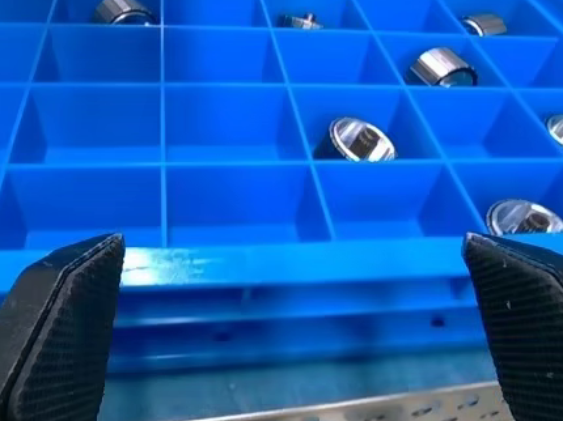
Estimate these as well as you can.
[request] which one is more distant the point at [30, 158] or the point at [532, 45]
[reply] the point at [532, 45]
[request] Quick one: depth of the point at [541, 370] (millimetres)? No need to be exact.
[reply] 82 millimetres
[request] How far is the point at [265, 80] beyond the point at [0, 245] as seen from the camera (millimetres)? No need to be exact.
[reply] 106 millimetres
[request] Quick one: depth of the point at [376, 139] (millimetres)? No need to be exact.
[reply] 228 millimetres
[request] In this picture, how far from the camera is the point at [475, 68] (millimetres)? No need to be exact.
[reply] 282 millimetres
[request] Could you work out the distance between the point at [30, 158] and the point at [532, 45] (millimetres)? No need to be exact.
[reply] 270 millimetres
